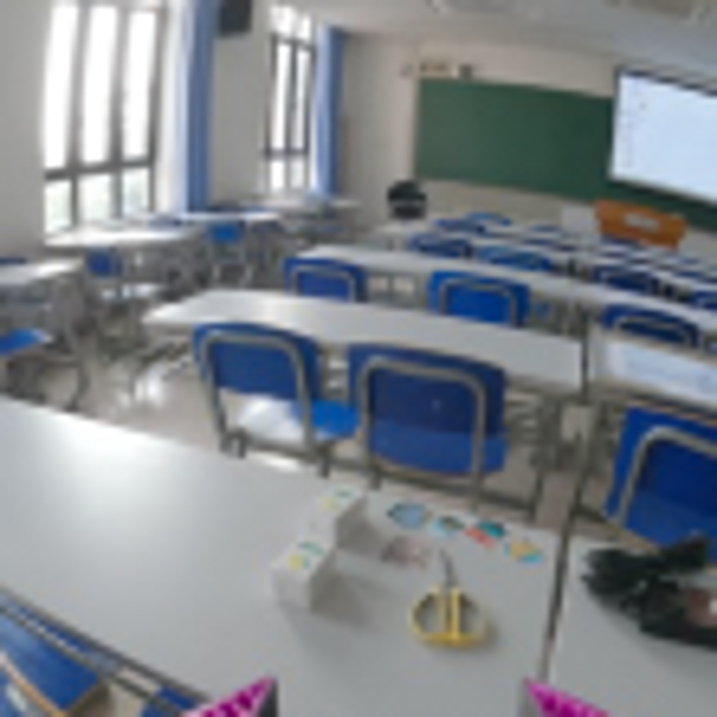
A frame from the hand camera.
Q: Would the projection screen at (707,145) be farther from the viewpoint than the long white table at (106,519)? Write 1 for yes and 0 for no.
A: 1
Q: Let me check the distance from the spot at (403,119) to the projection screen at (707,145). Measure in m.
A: 3.7 meters
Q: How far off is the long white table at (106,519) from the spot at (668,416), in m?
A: 1.0 meters
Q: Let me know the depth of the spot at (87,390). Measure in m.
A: 3.0 meters
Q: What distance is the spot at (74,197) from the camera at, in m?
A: 3.9 meters
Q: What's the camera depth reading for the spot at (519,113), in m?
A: 6.2 meters
